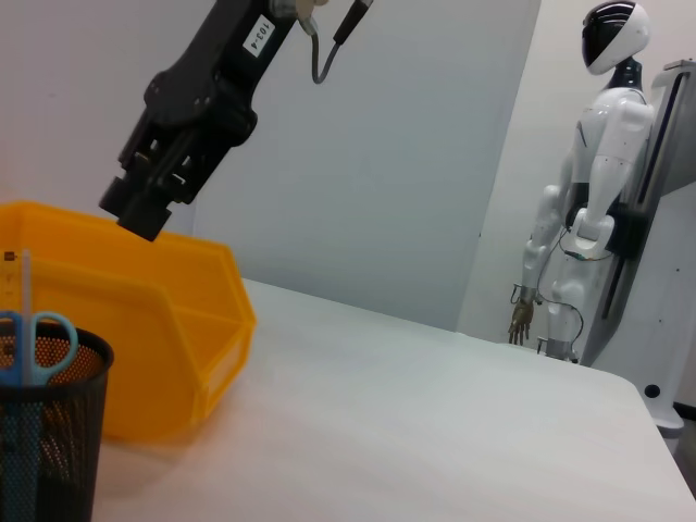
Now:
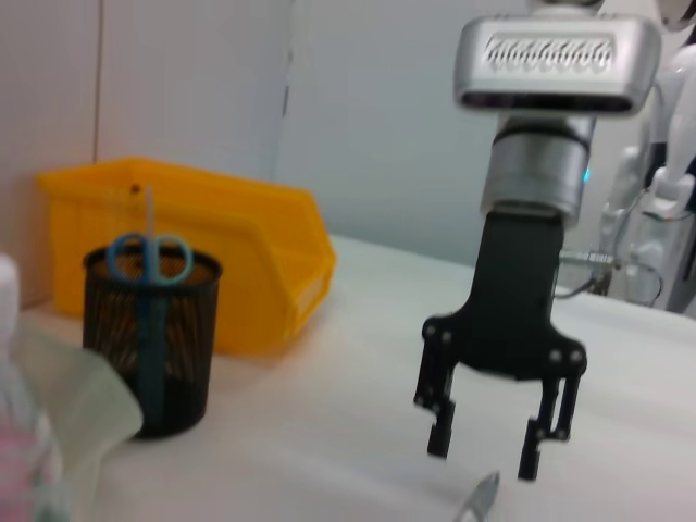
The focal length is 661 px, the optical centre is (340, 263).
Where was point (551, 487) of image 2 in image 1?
out of view
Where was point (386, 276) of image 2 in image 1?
[312, 332]
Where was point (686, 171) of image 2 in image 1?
[606, 212]
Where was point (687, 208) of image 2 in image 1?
[607, 248]
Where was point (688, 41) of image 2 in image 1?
[609, 85]
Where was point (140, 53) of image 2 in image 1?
[35, 85]
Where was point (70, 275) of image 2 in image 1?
out of view
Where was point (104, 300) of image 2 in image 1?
out of view
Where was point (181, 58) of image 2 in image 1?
[84, 90]
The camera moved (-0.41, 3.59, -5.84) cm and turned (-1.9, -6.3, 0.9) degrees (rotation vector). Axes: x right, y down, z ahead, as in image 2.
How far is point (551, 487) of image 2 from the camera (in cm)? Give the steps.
In image 1: out of view, so can't triangulate
Estimated depth ≈ 42.0 cm
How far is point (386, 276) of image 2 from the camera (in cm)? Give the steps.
In image 1: (312, 332)
Lens distortion: small
With the camera's turn undone = (312, 332) rotated by (1.9, 6.3, -0.9) degrees = (386, 310)
Shift in y = 310 - 276 = 34 px
Pixels from centre = 310 - 263 = 47 px
Depth = (focal length · move down - pixels from centre · move ahead) / shift = (661 · 3.59 - 47 · (-5.84)) / 34 = (2372.99 - (-274.48)) / 34 = 2647.47 / 34 = 77.9 cm
